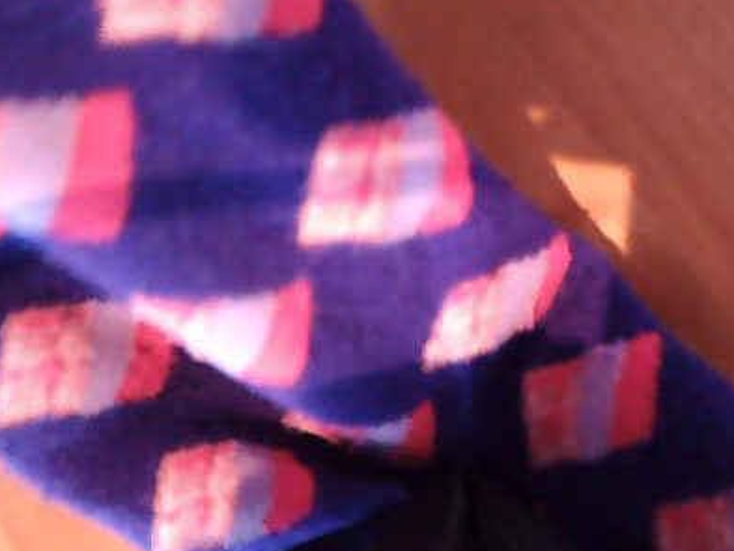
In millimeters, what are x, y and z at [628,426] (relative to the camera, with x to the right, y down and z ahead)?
(34, 19, 106)

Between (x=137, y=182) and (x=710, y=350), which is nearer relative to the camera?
(x=137, y=182)

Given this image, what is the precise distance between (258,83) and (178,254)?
21 mm

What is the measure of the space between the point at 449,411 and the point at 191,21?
5.8 centimetres

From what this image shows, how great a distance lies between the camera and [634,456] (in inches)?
4.13

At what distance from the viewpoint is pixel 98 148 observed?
0.301ft

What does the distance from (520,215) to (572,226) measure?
0.02 metres

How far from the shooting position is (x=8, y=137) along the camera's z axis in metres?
0.09

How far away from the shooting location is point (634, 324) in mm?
109

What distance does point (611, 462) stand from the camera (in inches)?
4.19

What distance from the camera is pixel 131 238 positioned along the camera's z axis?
94 millimetres

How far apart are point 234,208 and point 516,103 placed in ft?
0.17

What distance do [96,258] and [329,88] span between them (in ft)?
0.10

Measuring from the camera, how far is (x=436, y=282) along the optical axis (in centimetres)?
10.7

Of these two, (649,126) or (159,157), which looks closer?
(159,157)

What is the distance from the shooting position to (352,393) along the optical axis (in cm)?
10.8

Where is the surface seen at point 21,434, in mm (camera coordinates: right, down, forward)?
(-43, 20, 111)

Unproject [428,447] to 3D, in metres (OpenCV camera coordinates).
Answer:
(0.008, 0.023, 0.115)

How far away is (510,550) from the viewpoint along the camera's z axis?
9.8 cm

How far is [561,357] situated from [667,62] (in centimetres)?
4.6
